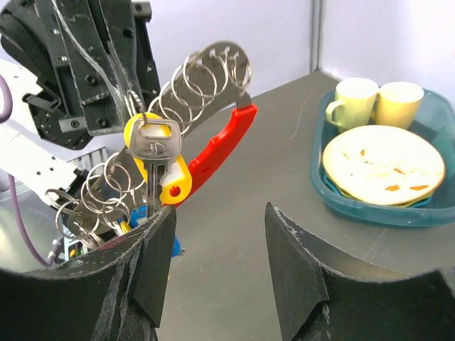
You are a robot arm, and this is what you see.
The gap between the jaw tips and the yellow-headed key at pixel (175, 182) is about 2.8 centimetres.
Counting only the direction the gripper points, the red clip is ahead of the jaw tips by 5.4 centimetres.
